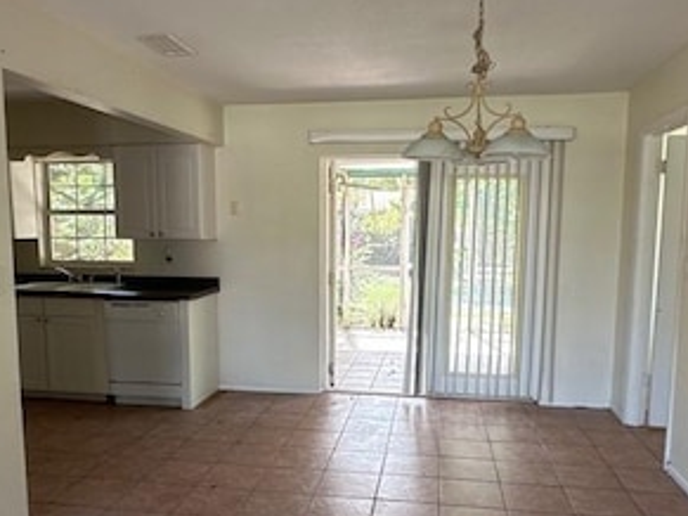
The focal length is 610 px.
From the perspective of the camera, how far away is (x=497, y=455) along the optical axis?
354 centimetres

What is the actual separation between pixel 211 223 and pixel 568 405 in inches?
118

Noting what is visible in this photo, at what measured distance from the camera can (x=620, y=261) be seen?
4.36 m

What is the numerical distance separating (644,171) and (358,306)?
4.35 meters

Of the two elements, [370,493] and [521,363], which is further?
[521,363]

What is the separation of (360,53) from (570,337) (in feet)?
8.49

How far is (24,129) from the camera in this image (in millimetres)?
4916

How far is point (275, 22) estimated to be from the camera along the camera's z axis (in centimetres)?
277

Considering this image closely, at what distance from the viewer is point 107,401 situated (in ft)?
14.9

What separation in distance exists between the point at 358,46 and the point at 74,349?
9.96ft

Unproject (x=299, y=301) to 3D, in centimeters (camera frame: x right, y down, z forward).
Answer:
(-35, 35, 473)

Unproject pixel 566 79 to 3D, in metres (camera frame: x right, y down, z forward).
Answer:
(1.38, -1.09, 3.93)

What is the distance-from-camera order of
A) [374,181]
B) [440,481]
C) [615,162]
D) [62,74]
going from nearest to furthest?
[62,74] → [440,481] → [615,162] → [374,181]

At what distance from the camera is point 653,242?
397 centimetres

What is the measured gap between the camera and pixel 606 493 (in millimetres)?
3035

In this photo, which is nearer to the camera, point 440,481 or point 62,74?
point 62,74

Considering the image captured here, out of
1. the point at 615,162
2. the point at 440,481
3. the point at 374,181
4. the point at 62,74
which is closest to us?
the point at 62,74

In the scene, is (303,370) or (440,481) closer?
(440,481)

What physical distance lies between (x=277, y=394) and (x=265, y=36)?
2.80 metres

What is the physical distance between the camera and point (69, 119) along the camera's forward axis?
15.8 feet

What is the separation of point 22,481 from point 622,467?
3.03 meters

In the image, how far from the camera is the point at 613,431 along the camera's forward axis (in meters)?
3.97

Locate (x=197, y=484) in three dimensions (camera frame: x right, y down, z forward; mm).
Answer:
(-760, 1175, 3092)
